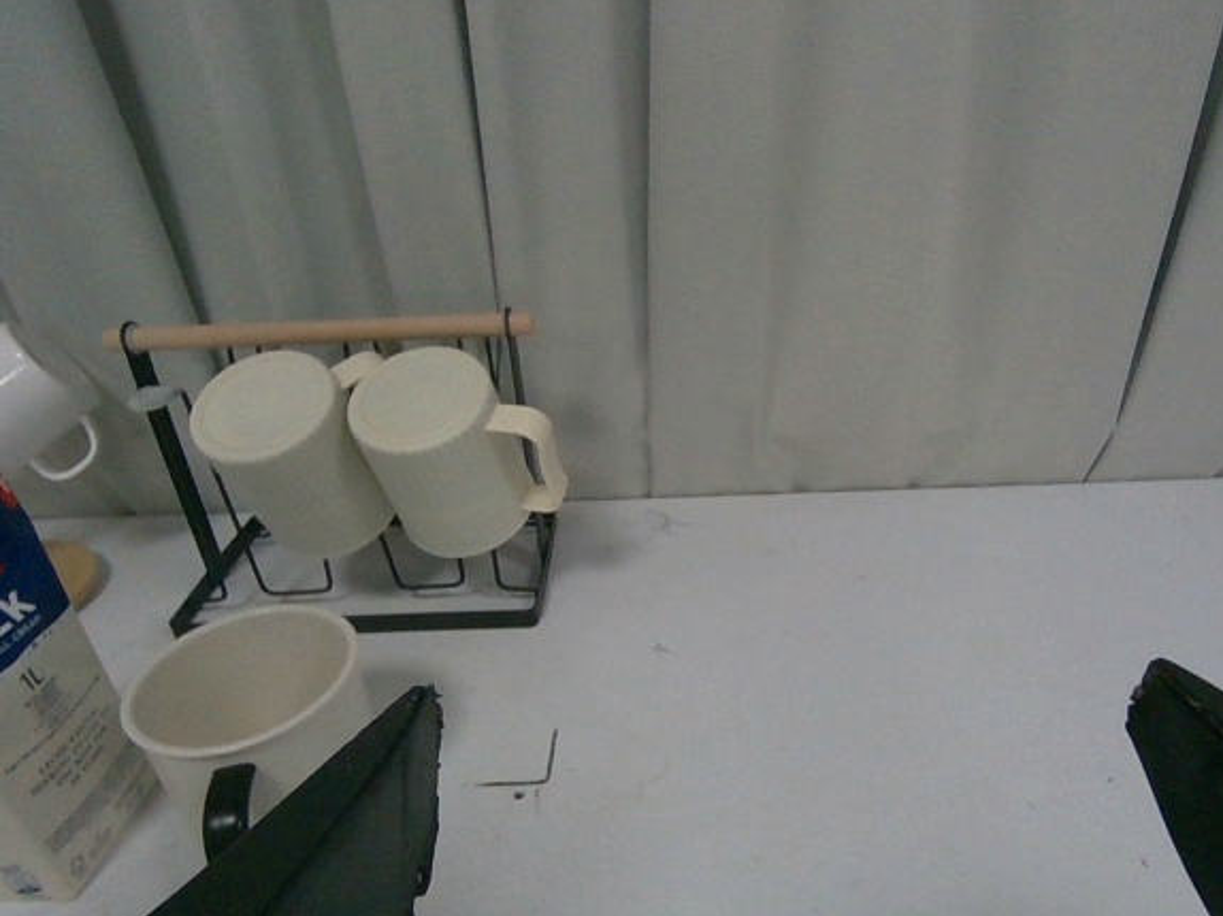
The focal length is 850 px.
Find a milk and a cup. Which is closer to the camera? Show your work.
Milk: at (73, 776), depth: about 36.3 cm
Cup: at (437, 437), depth: about 42.0 cm
Compare the depths: 36.3 < 42.0
Closer: milk
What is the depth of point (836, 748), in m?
0.43
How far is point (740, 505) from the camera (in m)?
0.64
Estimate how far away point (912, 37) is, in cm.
45.7
